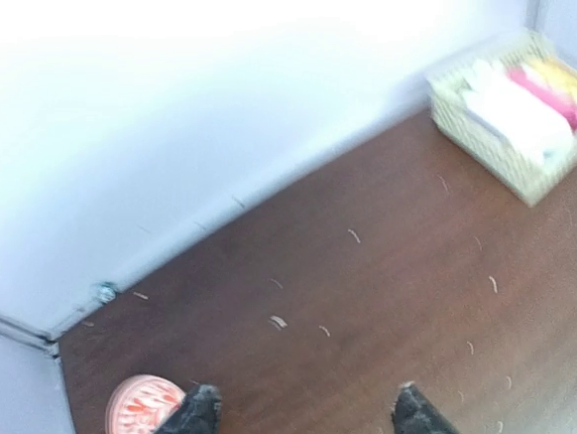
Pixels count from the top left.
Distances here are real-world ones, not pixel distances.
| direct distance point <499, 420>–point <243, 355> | 0.292 m |
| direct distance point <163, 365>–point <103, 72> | 0.352 m |
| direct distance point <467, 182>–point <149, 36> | 0.426 m |
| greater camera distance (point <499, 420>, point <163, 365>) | point <163, 365> |
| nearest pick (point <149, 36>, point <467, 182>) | point <149, 36> |
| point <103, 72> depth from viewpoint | 0.294 m |
